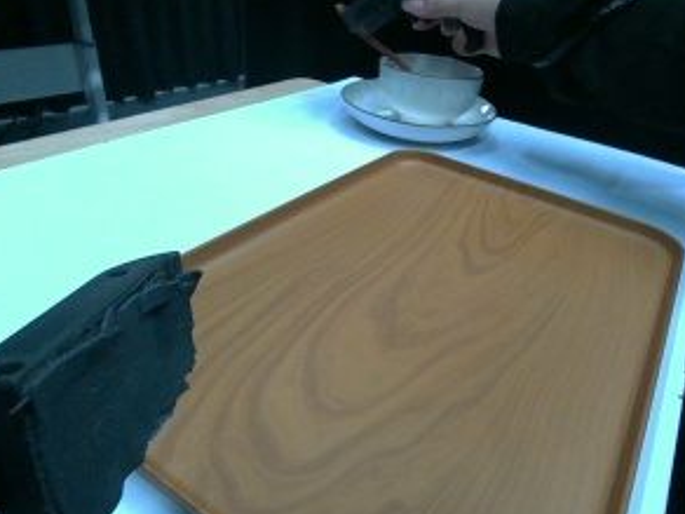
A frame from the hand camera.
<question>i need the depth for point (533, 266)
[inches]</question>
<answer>13.9 in</answer>
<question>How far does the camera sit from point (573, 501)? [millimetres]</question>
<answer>204 mm</answer>
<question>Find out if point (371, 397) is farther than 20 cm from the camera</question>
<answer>yes</answer>
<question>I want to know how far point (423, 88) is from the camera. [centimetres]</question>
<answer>53.9 cm</answer>
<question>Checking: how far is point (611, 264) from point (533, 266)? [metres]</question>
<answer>0.064 m</answer>
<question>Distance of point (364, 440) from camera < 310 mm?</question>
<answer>yes</answer>
